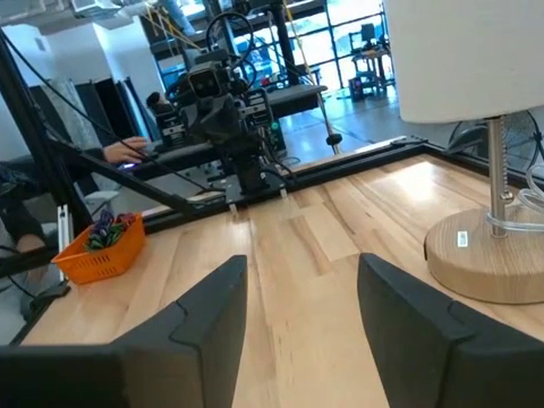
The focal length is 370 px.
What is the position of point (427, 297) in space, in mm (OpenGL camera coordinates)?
(33, -20, -76)

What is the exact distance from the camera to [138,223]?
674mm

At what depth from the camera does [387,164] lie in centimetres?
76.3

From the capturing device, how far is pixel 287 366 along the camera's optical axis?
0.327 m

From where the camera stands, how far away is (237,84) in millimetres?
620

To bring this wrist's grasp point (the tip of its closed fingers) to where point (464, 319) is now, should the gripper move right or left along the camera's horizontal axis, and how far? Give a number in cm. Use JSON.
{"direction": "right", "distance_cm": 2.5}

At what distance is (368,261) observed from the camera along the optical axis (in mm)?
99

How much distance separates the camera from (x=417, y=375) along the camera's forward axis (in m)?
0.073

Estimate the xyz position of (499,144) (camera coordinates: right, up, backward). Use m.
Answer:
(0.205, 0.053, -0.329)

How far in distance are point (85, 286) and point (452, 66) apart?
1.963 feet

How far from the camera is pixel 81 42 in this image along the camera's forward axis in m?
4.542

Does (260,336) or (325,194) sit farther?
(325,194)

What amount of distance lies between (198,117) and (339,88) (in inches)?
182.00

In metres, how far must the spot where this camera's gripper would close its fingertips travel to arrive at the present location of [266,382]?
0.247

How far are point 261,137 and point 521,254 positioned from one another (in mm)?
487

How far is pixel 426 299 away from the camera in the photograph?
0.076m

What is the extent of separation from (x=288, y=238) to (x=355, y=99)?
186.09 inches

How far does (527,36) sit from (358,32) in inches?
196.18

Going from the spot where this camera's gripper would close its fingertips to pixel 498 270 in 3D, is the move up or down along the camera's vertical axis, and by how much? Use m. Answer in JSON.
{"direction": "down", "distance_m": 0.039}

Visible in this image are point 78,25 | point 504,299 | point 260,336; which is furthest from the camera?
point 78,25

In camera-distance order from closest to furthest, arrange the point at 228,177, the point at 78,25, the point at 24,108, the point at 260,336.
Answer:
the point at 260,336 → the point at 24,108 → the point at 228,177 → the point at 78,25

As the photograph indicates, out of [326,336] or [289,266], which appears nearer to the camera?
[326,336]

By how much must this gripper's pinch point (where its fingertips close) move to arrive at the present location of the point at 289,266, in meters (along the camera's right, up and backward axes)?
(0.013, -0.064, -0.377)

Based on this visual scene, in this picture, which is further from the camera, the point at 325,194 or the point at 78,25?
the point at 78,25

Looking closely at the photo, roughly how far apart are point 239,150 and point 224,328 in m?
0.664

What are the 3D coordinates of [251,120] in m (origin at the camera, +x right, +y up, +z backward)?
(-0.034, 0.134, -0.595)

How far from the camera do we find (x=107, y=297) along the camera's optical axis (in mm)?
542
